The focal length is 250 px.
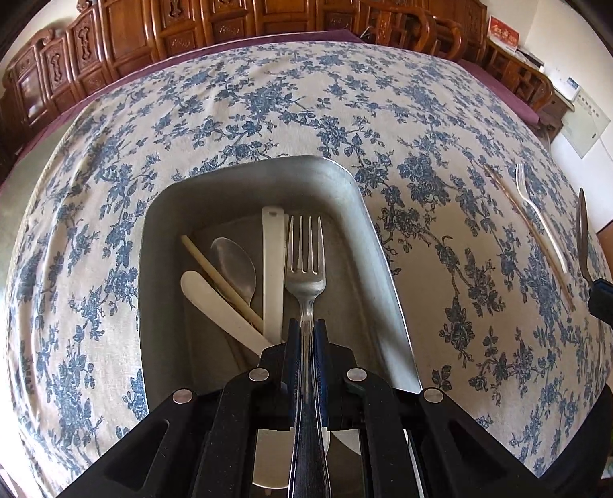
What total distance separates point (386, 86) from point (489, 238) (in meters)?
0.266

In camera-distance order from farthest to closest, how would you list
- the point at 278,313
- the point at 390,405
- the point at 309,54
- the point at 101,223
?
1. the point at 309,54
2. the point at 101,223
3. the point at 278,313
4. the point at 390,405

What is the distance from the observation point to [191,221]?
153 mm

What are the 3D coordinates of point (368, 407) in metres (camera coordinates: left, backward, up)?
(-0.019, -0.061, -0.047)

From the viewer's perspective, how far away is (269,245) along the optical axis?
5.67 inches

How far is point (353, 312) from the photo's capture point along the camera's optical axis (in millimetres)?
153

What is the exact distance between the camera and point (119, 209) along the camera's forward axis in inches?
7.42

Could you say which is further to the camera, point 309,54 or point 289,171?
point 309,54

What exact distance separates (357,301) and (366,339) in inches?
1.03

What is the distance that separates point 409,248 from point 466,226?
7.1cm

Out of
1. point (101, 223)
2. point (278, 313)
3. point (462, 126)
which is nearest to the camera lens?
point (278, 313)

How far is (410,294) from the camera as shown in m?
0.160

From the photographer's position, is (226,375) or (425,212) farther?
(425,212)

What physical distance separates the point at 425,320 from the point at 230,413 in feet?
0.459

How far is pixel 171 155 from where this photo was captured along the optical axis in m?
0.219

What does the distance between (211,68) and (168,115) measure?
0.165 m

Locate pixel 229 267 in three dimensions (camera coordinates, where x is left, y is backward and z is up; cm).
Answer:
(4.8, -15.0, -1.1)

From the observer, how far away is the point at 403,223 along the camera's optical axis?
18.5 centimetres

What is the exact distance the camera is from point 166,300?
123mm

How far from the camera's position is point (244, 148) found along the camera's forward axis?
0.722ft

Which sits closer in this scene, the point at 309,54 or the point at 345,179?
the point at 345,179

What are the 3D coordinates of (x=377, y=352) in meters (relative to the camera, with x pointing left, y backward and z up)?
(-0.044, -0.139, -0.063)

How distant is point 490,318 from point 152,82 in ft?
2.013
